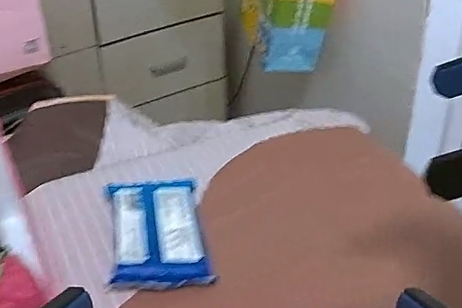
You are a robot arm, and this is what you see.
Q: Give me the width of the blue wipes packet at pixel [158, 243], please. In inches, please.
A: It's about 2.9 inches across.
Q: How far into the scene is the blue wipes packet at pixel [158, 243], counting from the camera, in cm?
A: Looks like 44.3 centimetres.
